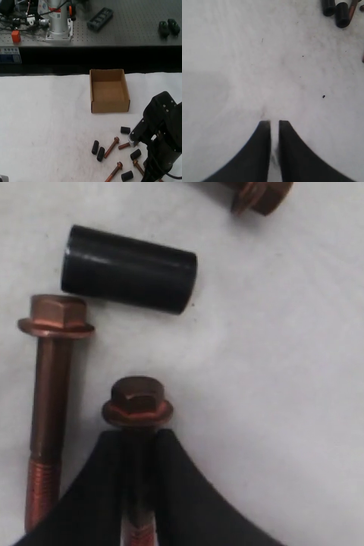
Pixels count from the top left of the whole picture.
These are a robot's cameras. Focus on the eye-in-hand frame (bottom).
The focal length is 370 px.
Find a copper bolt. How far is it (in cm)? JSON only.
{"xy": [137, 402], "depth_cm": 9.8}
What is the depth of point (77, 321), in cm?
9.4
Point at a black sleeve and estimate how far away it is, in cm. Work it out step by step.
Location: (129, 268)
Edges: (64, 257), (193, 286)
Apparent span = √((193 - 64)² + (286 - 257)²) = 132 px
Physical span ≈ 3.3 cm
Distance = focal length × physical span / apparent span = 370 × 3.3 / 132 = 9.2 cm
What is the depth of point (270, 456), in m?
0.125
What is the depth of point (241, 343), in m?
0.115
